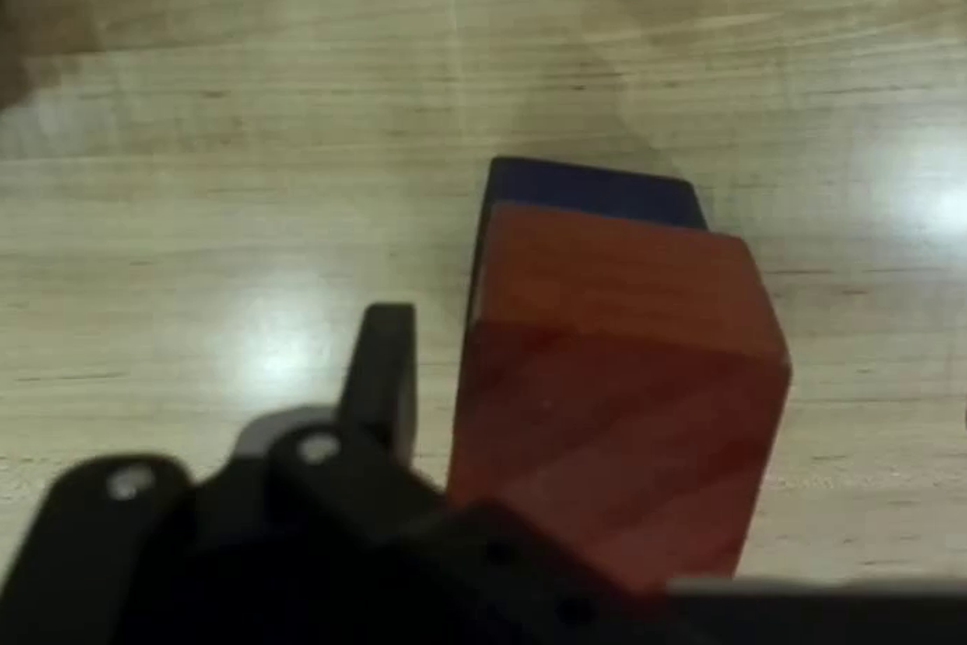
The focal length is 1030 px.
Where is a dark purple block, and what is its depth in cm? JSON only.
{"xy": [594, 190], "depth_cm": 23.4}
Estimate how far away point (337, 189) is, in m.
0.258
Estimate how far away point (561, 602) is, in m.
0.084
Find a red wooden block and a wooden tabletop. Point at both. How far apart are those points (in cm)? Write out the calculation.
Red wooden block: at (622, 414), depth ≈ 16.1 cm
Wooden tabletop: at (873, 398), depth ≈ 27.1 cm
Gap across the image ≈ 8.0 cm
Depth gap = 27.1 - 16.1 = 11.0 cm
Straight-line distance = √(gap across the image² + depth gap²) = √(8.0² + 11.0²) = 13.6 cm
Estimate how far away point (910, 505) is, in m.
0.282
